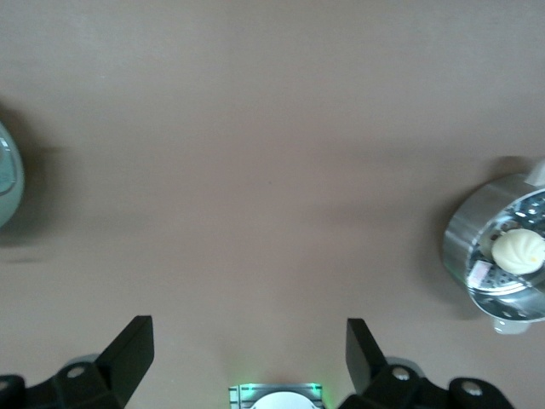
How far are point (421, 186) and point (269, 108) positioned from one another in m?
0.278

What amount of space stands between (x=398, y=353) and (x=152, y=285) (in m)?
0.503

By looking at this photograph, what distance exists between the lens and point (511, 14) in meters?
0.458

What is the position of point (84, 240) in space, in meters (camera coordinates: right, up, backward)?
(-0.326, -0.060, -0.562)

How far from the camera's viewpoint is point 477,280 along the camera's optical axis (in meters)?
0.604

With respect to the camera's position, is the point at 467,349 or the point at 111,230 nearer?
the point at 111,230

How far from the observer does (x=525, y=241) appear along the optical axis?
1.753ft

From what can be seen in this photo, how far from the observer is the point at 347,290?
2.002 feet

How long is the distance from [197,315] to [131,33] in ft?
1.577

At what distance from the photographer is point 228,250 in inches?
22.66

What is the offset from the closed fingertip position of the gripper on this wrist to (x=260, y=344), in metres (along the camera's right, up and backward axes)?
(-0.018, -0.215, -0.486)

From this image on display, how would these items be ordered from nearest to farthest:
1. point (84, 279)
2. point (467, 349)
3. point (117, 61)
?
point (117, 61) < point (84, 279) < point (467, 349)

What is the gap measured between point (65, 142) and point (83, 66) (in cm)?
11.8

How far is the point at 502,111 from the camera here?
50.3cm

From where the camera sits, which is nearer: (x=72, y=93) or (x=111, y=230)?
(x=72, y=93)

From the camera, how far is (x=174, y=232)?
1.839 feet

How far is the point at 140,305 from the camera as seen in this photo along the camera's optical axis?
61.2 centimetres

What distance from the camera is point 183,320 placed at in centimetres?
62.6

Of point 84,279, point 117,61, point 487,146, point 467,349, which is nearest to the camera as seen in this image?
point 117,61

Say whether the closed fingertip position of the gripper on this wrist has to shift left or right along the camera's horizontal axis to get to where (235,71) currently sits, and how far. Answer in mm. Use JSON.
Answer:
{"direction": "left", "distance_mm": 46}

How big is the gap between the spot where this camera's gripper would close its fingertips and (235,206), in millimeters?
391

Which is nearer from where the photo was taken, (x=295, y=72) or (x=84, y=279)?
(x=295, y=72)

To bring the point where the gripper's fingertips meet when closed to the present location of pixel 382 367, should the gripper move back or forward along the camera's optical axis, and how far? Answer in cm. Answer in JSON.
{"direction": "back", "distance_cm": 5.2}

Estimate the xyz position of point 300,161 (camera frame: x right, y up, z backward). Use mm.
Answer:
(40, 70, -523)

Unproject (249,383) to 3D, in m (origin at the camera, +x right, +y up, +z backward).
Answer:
(-0.054, -0.373, -0.686)

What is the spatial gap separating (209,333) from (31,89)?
0.504m

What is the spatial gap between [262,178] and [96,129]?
264 millimetres
